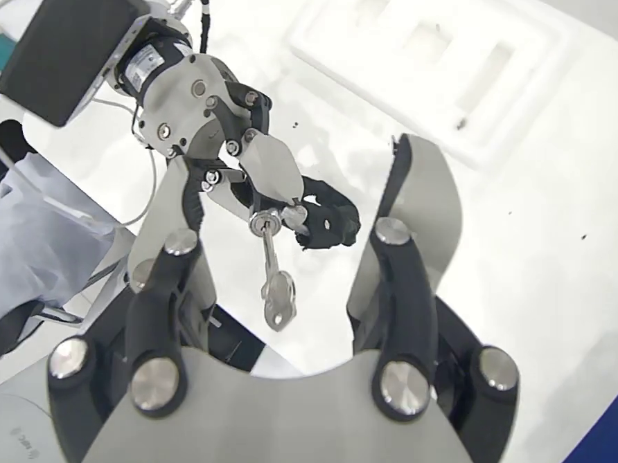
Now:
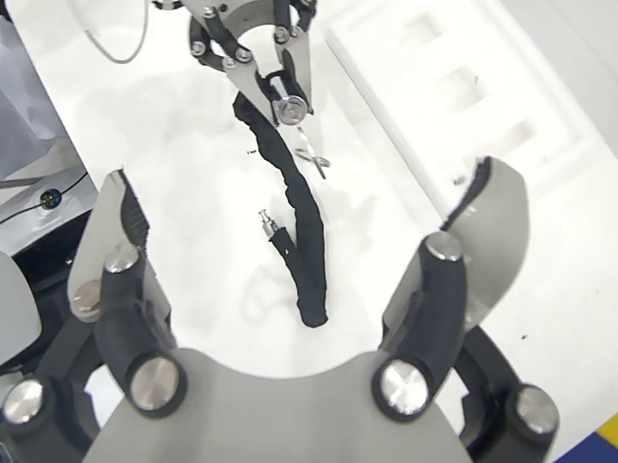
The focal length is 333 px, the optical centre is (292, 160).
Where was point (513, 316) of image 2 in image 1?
[563, 223]
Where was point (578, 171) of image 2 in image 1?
[572, 64]
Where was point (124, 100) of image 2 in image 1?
[153, 178]
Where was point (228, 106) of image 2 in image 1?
hidden
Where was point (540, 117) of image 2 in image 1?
[513, 33]
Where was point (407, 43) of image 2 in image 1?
[363, 24]
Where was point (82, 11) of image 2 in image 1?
[88, 120]
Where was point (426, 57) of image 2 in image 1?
[384, 28]
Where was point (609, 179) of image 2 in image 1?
[606, 58]
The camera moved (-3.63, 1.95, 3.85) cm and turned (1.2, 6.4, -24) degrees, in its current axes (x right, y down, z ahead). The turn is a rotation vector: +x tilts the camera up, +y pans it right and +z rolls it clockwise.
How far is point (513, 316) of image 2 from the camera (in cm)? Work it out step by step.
Match in image 1: (563, 223)
Lens distortion: too large to triangulate
Estimated depth ≈ 39.2 cm
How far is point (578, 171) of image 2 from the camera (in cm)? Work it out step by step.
Match in image 1: (572, 64)
Lens distortion: too large to triangulate
Estimated depth ≈ 41.1 cm
